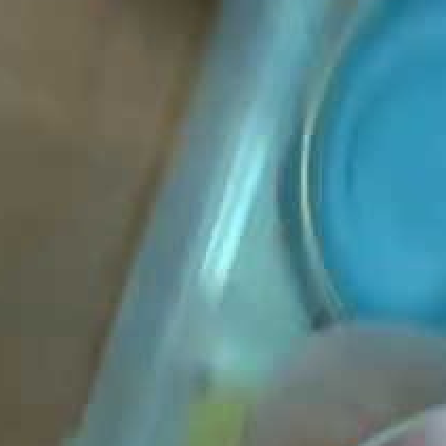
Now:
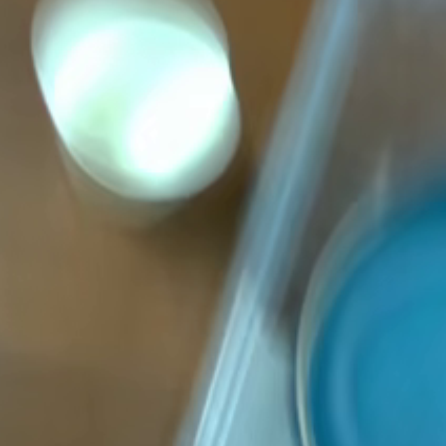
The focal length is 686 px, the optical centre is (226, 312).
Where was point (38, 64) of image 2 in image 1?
out of view
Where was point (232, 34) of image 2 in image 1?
out of view
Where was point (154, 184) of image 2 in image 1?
out of view
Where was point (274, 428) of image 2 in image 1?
[259, 208]
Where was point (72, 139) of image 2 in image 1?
out of view
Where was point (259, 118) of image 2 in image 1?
out of view
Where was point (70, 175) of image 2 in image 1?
out of view
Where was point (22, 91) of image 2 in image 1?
out of view
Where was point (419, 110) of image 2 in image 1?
out of view
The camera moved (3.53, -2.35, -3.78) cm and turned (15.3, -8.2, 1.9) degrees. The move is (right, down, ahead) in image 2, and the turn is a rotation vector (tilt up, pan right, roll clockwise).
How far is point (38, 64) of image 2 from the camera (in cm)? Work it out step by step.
Match in image 1: out of view, so can't triangulate
Depth by eye ≈ 34.4 cm
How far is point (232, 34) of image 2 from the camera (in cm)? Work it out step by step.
Match in image 1: out of view, so can't triangulate
Depth by eye ≈ 37.1 cm
